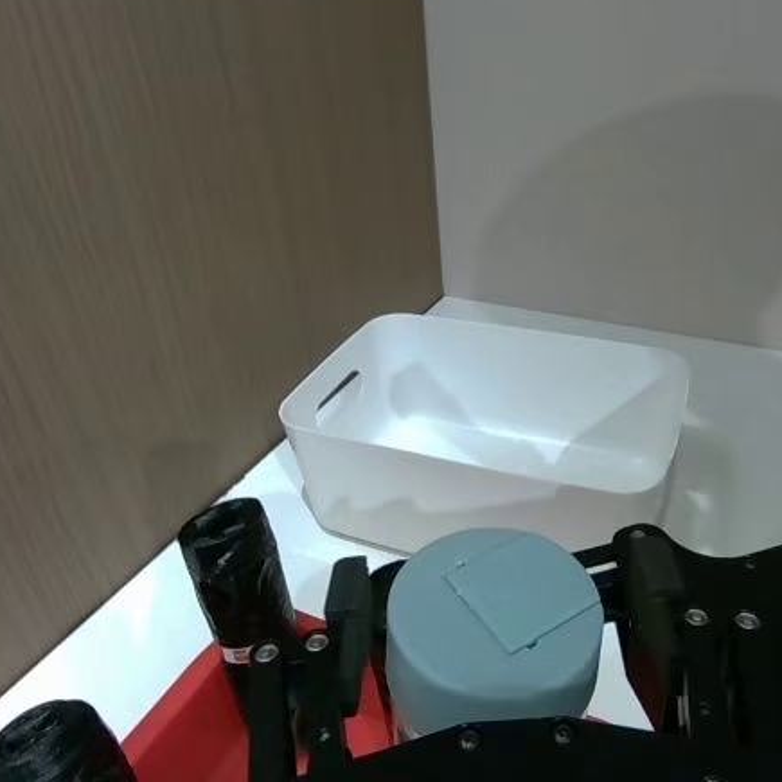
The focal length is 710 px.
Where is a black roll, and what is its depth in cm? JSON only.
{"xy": [60, 741], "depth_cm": 28.0}
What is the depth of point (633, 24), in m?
0.708
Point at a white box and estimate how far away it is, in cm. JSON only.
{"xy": [435, 426], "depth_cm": 70.9}
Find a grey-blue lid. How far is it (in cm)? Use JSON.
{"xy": [495, 610], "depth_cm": 16.6}
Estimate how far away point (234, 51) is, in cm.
56.2
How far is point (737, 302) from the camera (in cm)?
79.3
